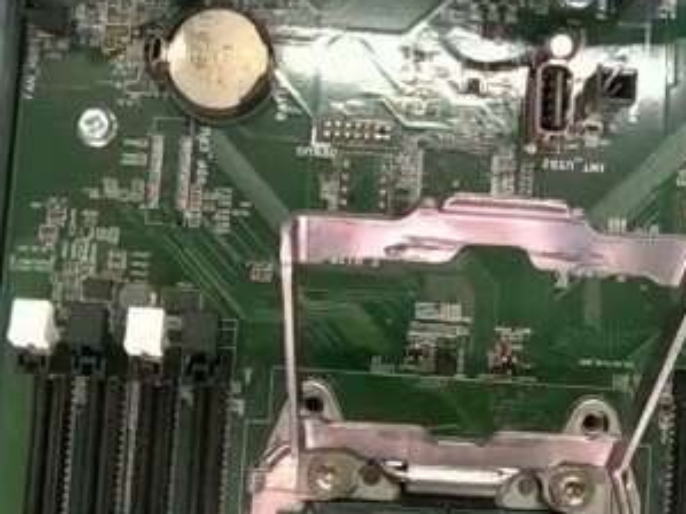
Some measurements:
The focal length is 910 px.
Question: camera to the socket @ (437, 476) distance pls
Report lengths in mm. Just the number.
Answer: 166

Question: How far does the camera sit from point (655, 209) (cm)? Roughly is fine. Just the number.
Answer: 18

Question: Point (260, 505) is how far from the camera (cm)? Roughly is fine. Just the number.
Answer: 17

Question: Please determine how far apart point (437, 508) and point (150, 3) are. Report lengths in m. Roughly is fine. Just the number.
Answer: 0.11

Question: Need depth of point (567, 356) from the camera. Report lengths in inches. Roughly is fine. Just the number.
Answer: 7

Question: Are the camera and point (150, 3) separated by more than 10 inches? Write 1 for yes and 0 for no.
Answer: 0

